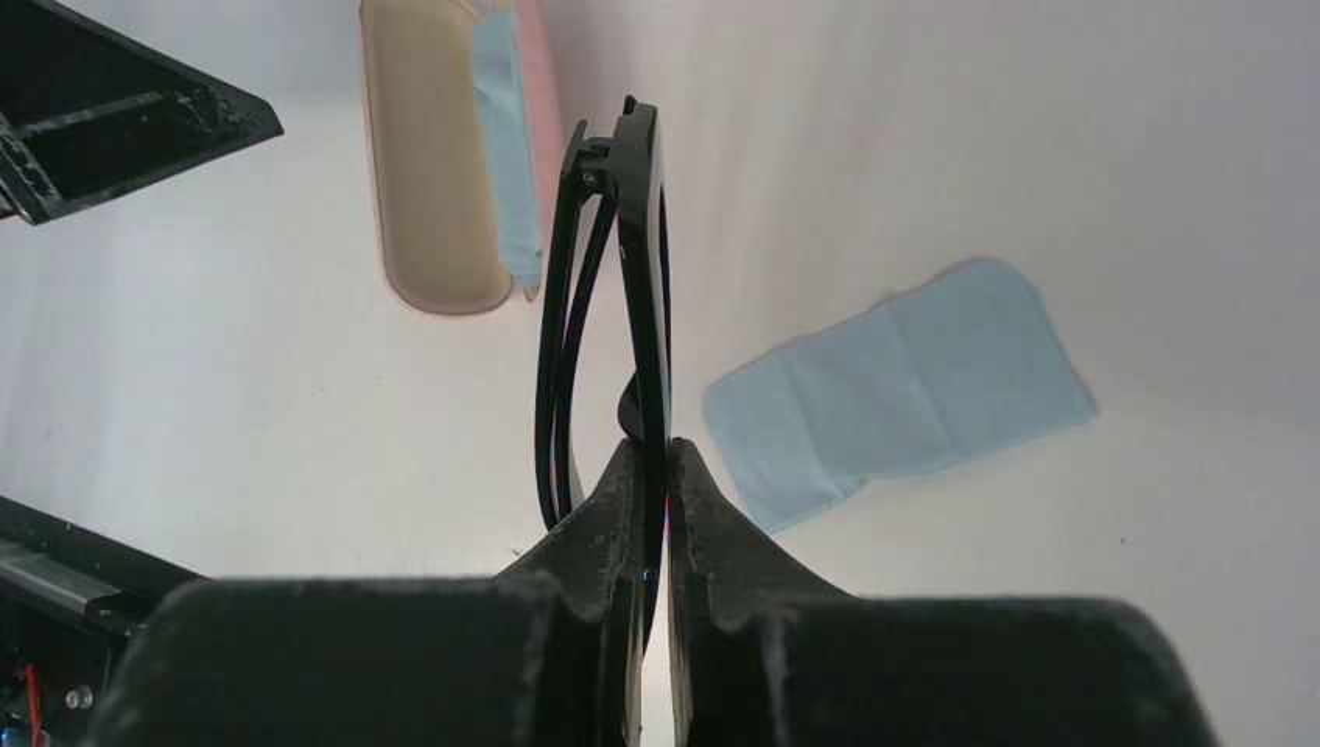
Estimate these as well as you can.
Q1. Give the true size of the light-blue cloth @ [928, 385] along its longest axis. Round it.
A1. 0.13 meters

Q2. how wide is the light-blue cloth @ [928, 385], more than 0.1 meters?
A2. No

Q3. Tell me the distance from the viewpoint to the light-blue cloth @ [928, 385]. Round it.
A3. 0.26 meters

